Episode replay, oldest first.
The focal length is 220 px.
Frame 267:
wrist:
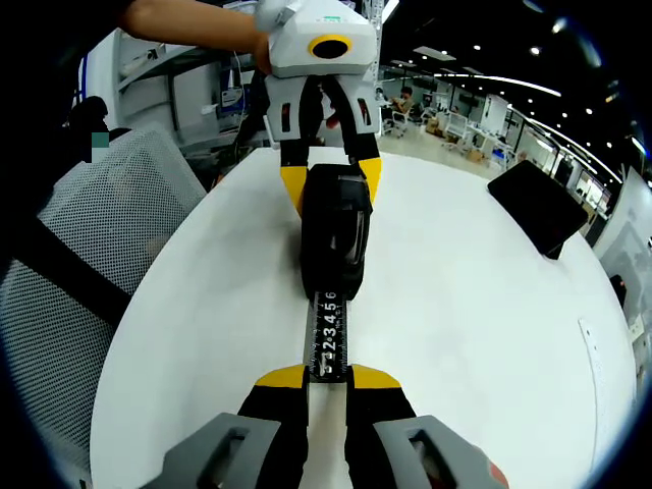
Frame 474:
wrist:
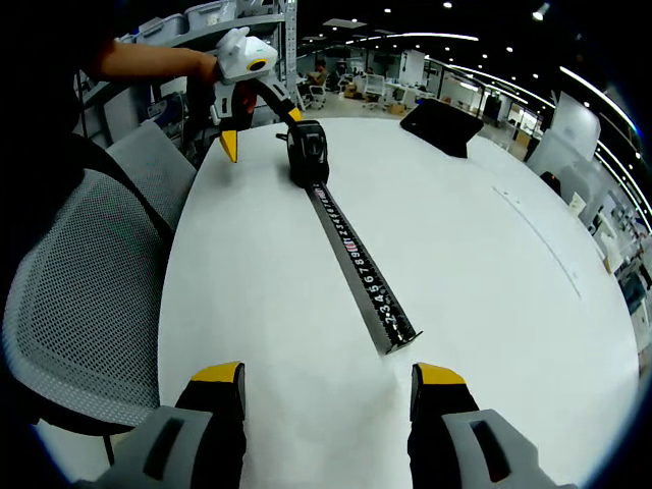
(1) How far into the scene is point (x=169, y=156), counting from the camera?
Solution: 286mm
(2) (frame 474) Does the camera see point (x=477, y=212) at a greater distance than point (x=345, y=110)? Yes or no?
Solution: no
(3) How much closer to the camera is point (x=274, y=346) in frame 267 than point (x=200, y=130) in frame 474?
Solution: 710mm
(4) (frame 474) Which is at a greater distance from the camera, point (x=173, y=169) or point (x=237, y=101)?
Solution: point (x=173, y=169)
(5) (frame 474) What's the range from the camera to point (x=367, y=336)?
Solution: 161mm
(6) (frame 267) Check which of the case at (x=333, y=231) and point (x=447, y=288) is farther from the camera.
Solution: point (x=447, y=288)
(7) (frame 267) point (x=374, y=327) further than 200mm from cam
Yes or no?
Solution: no
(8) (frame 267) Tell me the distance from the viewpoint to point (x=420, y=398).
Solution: 116mm
